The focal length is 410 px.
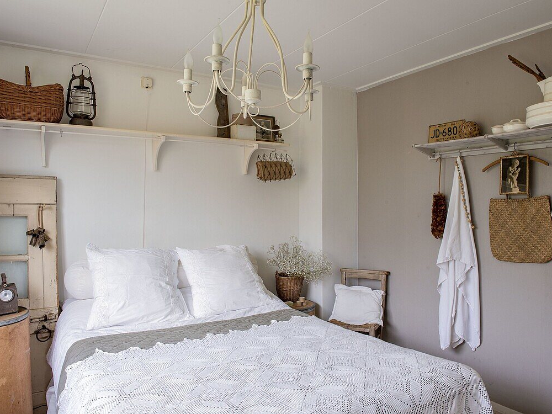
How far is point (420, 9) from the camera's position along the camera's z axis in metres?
2.24

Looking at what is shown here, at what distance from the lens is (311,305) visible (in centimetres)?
337

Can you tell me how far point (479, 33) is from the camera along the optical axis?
254 cm

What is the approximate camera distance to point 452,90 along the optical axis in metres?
2.98

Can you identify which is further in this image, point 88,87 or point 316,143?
point 316,143

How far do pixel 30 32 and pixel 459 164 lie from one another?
290 centimetres

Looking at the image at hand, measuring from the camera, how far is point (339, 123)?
3684 mm

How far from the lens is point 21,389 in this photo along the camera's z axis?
225 centimetres

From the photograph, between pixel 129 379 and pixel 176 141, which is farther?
pixel 176 141

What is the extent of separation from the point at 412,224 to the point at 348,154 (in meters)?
0.87

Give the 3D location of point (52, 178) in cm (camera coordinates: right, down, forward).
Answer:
(-148, -19, 276)

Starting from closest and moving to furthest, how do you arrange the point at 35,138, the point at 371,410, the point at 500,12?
1. the point at 371,410
2. the point at 500,12
3. the point at 35,138

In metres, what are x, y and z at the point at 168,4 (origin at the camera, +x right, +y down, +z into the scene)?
(-0.57, -1.07, 2.20)

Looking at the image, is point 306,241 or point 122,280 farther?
point 306,241

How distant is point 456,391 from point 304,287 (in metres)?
2.06

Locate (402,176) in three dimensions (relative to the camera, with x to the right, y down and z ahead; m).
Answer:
(1.03, -0.25, 3.36)

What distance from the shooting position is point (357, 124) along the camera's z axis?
12.4 feet

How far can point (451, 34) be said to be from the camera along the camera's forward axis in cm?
257

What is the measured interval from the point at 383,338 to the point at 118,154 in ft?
8.58

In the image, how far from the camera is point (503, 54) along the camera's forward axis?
267 centimetres

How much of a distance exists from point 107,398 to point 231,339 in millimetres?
770

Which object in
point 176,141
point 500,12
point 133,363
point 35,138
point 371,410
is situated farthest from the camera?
point 176,141

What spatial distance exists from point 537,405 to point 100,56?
3661 millimetres
